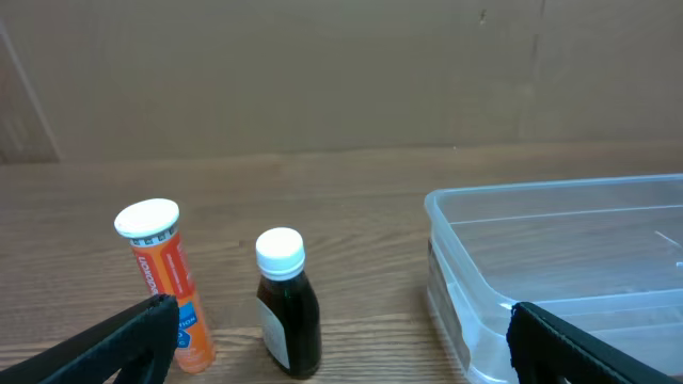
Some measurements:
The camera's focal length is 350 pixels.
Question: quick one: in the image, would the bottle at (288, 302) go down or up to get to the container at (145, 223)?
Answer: up

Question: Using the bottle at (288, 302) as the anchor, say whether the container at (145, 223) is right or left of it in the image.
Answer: left

